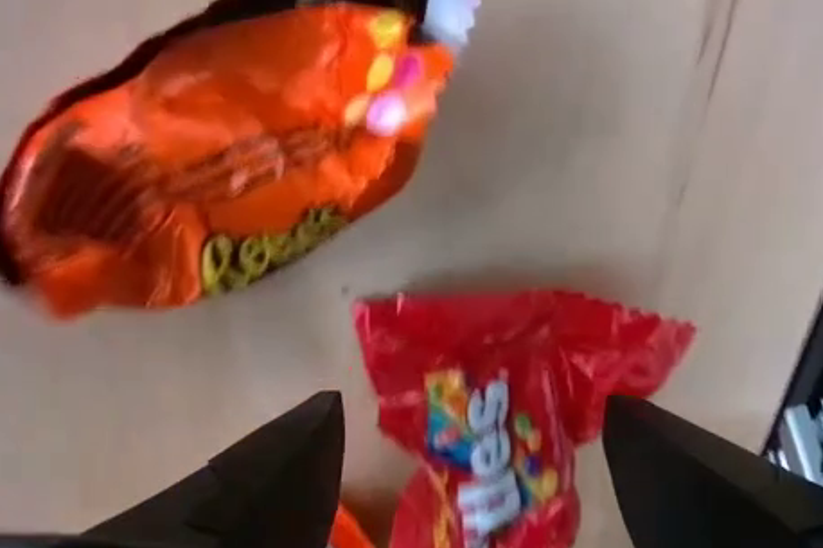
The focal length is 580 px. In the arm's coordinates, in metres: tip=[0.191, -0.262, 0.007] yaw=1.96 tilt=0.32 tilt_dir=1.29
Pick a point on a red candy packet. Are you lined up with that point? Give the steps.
Red candy packet: pixel (509, 424)
Spot straight below the gripper: (474, 408)
Offset right in the image ≈ 0.008 m
Offset up in the image ≈ -0.007 m
Image right, in the arm's axes = (cos(yaw), sin(yaw)) = (cos(1.96), sin(1.96)) = (-0.379, 0.925)
Image up, in the arm's axes = (-sin(yaw), cos(yaw)) = (-0.925, -0.379)
Move = offset right × image right + offset up × image up = 0.008 × (-0.379, 0.925) + (-0.007) × (-0.925, -0.379) = (0.003, 0.010) m
Goal = tip + move = (0.191, -0.262) + (0.003, 0.010) = (0.194, -0.252) m
Length of the move = √(0.003² + 0.010²) = 0.010 m
Lined up (within 0.02 m)? 0.010 < 0.02, so yes
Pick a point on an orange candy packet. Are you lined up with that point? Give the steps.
Orange candy packet: pixel (211, 159)
Spot straight below the gripper: (474, 408)
Offset right in the image ≈ -0.039 m
Offset up in the image ≈ 0.052 m
Image right, in the arm's axes = (cos(yaw), sin(yaw)) = (cos(1.96), sin(1.96)) = (-0.379, 0.925)
Image up, in the arm's axes = (-sin(yaw), cos(yaw)) = (-0.925, -0.379)
Move = offset right × image right + offset up × image up = -0.039 × (-0.379, 0.925) + 0.052 × (-0.925, -0.379) = (-0.033, -0.056) m
Goal = tip + move = (0.191, -0.262) + (-0.033, -0.056) = (0.158, -0.318) m
Length of the move = √((-0.033)² + (-0.056)²) = 0.065 m
Lined up (within 0.02 m)? 0.065 ≥ 0.02, so no
